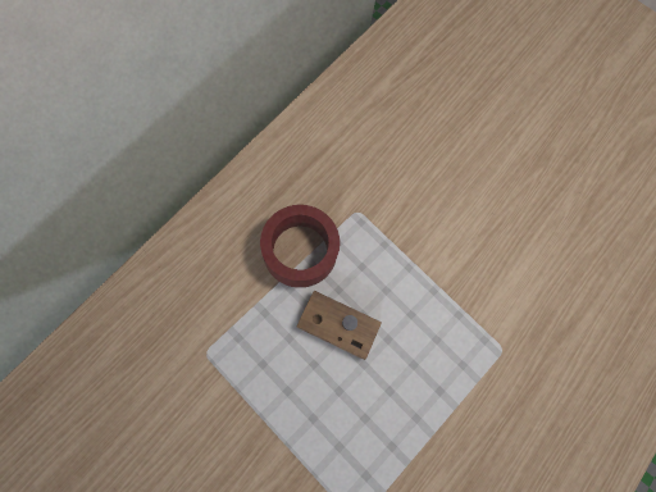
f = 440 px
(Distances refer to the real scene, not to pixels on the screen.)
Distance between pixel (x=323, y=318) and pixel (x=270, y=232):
134 millimetres
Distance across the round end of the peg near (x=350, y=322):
20 millimetres
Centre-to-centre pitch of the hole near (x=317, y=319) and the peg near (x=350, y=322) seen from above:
43 millimetres
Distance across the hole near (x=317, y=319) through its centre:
14 millimetres
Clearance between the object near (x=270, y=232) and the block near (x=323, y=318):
10 millimetres
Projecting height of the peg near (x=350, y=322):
6 millimetres
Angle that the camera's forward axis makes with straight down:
17°
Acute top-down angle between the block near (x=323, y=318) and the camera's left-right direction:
25°
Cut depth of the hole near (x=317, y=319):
12 millimetres
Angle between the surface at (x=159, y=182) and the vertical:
0°
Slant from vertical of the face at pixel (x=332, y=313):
90°
